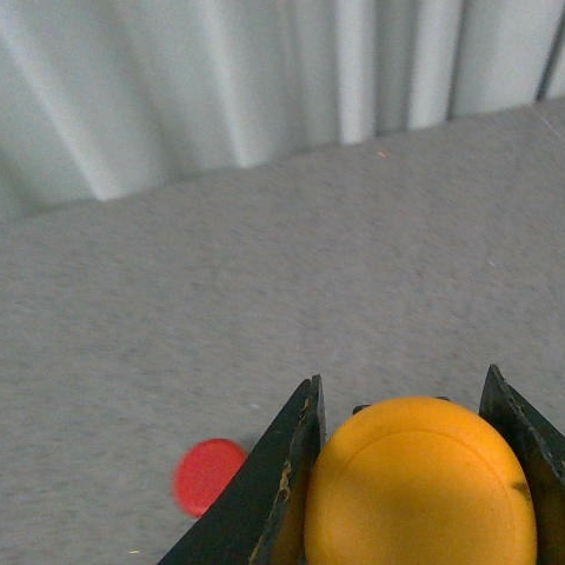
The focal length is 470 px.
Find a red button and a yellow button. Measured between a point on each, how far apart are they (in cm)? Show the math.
Red button: at (213, 462), depth ≈ 23.8 cm
Yellow button: at (417, 483), depth ≈ 7.4 cm
Difference across the image ≈ 9.9 cm
Depth difference = 23.8 - 7.4 = 16.4 cm
Total distance = √(difference across the image² + depth difference²) = √(9.9² + 16.4²) = 19.2 cm
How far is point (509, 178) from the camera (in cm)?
48.3
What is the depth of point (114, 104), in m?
0.412
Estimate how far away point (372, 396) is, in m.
0.339
